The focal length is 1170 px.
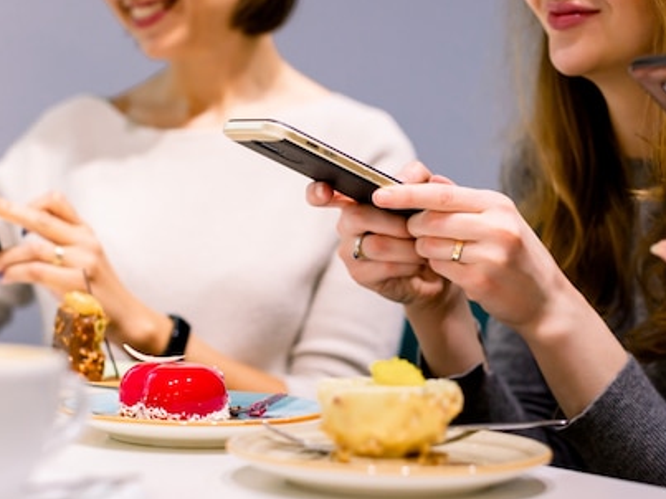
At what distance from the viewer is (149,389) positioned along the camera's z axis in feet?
3.32

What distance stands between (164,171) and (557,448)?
3.53 feet

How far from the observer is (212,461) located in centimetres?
92

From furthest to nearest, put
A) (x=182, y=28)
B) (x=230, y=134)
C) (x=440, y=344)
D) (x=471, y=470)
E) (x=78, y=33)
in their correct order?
(x=78, y=33)
(x=182, y=28)
(x=440, y=344)
(x=230, y=134)
(x=471, y=470)

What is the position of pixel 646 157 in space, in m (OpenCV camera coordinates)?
(0.41, -0.12, 1.51)

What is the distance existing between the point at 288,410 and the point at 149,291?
1.10 m

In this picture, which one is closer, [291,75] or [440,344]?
[440,344]

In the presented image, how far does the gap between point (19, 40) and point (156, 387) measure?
203 centimetres

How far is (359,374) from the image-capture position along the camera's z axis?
1.99m

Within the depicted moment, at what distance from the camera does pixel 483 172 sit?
311 centimetres

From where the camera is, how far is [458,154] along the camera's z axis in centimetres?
317

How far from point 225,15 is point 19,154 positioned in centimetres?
52

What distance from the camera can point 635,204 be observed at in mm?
1505

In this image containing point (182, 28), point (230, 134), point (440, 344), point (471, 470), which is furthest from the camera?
point (182, 28)

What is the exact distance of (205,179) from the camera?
2223 mm

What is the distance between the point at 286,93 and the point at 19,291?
67 cm

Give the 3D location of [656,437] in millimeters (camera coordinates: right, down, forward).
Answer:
(304, 176, 1087)

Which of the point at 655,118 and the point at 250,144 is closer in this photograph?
the point at 250,144

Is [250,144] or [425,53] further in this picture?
[425,53]

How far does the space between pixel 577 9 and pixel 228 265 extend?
93cm

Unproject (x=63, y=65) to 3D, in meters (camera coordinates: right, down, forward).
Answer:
(-0.65, -0.45, 2.88)

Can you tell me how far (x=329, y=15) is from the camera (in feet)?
10.0

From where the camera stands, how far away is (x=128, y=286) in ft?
7.04
